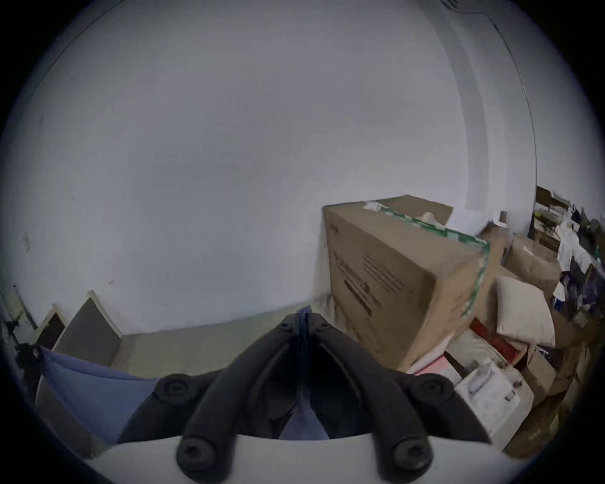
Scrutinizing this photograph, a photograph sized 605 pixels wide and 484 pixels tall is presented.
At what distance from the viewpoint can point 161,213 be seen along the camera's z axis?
0.609 metres

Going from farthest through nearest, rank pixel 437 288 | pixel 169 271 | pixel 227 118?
pixel 169 271 → pixel 227 118 → pixel 437 288

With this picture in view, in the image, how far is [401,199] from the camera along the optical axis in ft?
2.782

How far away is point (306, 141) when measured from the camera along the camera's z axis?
0.669 metres

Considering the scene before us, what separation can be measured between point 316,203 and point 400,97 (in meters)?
0.774

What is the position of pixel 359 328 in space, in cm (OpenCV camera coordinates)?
(23.8, 36.0, 66.8)

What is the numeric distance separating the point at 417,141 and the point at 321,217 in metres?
0.738

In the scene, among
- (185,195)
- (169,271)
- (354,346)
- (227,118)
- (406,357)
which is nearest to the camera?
(354,346)

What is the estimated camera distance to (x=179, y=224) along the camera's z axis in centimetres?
65.0

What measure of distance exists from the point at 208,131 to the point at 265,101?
0.839 ft

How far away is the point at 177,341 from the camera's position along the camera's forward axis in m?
0.732

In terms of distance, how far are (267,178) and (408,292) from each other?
633mm

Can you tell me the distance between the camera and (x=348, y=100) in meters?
0.627

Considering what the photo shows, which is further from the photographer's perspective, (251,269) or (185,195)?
(251,269)

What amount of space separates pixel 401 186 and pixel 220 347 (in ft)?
4.148

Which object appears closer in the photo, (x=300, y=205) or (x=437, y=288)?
(x=437, y=288)

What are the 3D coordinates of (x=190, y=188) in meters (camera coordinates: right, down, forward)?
(-0.454, -0.217, 0.615)

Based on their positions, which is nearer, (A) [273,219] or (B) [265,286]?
(A) [273,219]

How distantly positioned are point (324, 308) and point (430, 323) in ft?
2.055

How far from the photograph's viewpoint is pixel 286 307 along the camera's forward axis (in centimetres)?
95.0

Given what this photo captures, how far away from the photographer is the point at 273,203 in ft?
2.405

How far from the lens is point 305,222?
80.3 centimetres

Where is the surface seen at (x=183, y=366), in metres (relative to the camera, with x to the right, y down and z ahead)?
(-0.561, 0.586, 0.589)
